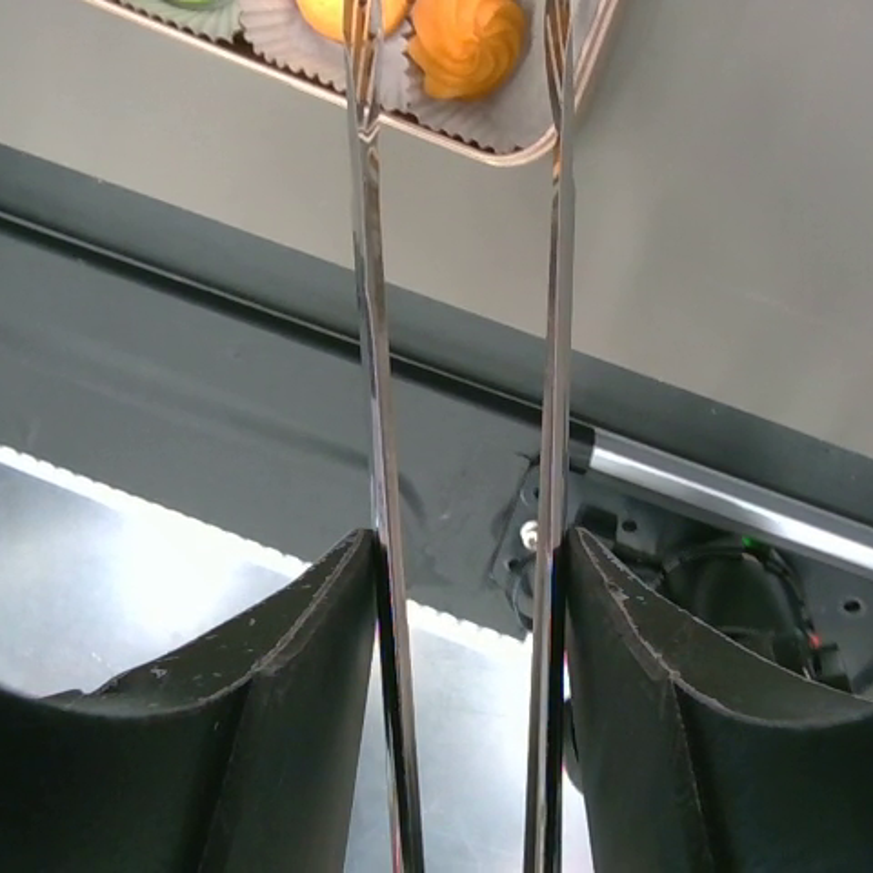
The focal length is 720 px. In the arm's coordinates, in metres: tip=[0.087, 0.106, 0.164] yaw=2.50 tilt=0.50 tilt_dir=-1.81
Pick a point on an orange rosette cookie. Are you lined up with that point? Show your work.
Orange rosette cookie: pixel (466, 46)
Where the gripper would land: (555, 338)
Error right in the image ≈ -0.029 m
Error up in the image ≈ 0.103 m
Image right, in the arm's axes = (cos(yaw), sin(yaw)) = (cos(2.50), sin(2.50)) = (-0.801, 0.598)
Image up, in the arm's axes = (-sin(yaw), cos(yaw)) = (-0.598, -0.801)
Move = error right × image right + error up × image up = -0.029 × (-0.801, 0.598) + 0.103 × (-0.598, -0.801) = (-0.038, -0.100) m
Target = tip + move = (0.087, 0.106) + (-0.038, -0.100) = (0.049, 0.006) m
Distance to move = √((-0.038)² + (-0.100)²) = 0.107 m
Lined up (within 0.02 m)? 0.107 ≥ 0.02, so no
